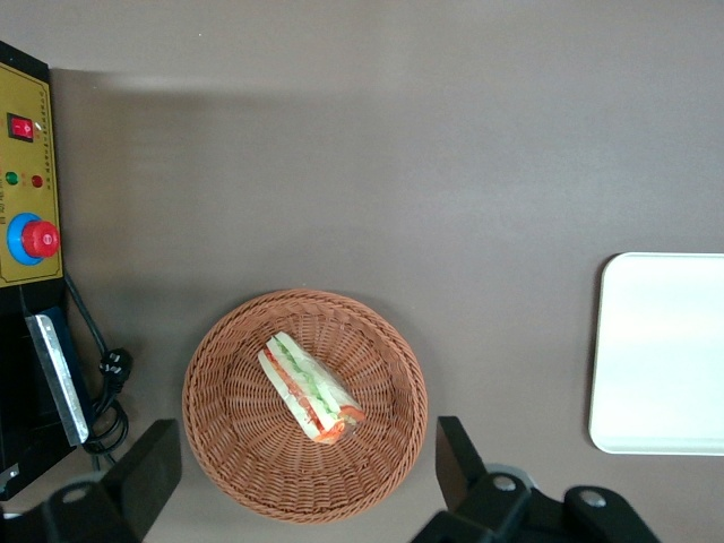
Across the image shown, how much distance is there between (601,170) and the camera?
0.536 m

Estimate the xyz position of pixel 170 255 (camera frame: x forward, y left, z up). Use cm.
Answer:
(55.4, 24.7, 2.8)

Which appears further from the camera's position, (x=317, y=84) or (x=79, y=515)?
(x=317, y=84)

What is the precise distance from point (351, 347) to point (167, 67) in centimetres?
40.9

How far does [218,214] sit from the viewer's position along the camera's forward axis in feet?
1.797

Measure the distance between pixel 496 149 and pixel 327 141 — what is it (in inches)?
8.12

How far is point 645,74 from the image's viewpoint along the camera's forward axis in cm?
52.2

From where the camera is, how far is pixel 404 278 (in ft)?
1.818

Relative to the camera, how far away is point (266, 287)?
55.7 cm

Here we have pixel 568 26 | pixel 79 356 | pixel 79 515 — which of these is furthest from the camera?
pixel 79 356

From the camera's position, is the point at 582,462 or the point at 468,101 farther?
the point at 582,462

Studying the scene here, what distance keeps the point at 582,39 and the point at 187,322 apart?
59.8 centimetres

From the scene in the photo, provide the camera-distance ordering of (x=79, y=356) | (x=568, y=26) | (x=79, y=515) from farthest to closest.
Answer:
(x=79, y=356)
(x=568, y=26)
(x=79, y=515)

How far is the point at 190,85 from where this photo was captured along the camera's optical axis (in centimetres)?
53.1

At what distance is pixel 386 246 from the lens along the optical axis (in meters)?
0.550

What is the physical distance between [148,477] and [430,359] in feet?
1.540

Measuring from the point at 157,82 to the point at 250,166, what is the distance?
5.93 inches

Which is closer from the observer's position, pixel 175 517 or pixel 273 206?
pixel 273 206

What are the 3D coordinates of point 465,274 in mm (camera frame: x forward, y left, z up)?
(552, -126, 4)

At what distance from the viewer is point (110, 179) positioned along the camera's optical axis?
54.4 cm

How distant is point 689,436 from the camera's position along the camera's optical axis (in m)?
0.568

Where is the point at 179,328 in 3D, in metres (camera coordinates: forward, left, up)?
(0.565, 0.240, -0.066)

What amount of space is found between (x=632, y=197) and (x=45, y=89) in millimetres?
719
